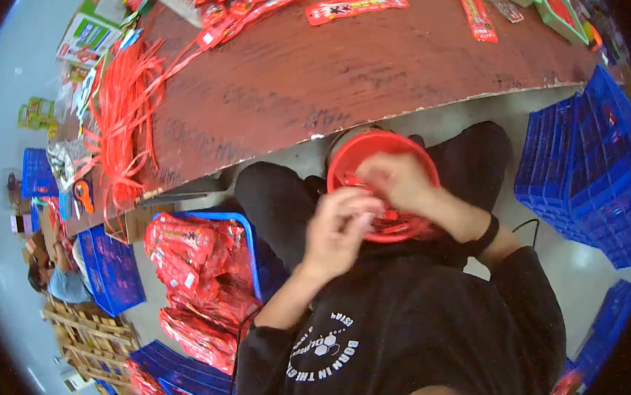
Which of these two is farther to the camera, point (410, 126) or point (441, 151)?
point (410, 126)

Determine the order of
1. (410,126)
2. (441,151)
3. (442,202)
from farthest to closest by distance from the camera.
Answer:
(410,126) → (441,151) → (442,202)

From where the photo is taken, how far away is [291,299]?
0.284m

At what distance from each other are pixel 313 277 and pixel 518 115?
3.236 feet

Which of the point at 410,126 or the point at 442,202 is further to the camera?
the point at 410,126

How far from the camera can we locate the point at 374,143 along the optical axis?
0.463 meters

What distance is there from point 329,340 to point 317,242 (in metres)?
0.115

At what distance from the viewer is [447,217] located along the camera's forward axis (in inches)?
11.01

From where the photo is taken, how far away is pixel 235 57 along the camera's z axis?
0.422 m

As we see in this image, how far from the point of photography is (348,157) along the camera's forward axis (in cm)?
45.5

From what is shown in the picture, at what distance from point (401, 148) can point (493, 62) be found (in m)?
0.309

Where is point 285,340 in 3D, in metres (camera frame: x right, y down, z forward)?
(-0.040, 0.202, 0.270)

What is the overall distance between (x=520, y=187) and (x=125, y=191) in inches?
53.91

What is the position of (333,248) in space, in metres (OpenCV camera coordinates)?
(0.021, 0.058, 0.254)

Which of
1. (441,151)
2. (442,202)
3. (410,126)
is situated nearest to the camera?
(442,202)

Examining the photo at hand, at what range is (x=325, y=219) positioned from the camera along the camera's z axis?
0.817 ft

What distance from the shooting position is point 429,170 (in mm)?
432

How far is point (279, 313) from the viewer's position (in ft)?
0.928

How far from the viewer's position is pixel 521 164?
1.969 feet

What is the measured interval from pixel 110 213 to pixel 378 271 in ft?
3.201

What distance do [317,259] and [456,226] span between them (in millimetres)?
203

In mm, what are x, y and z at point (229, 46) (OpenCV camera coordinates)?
(-205, -358, 423)
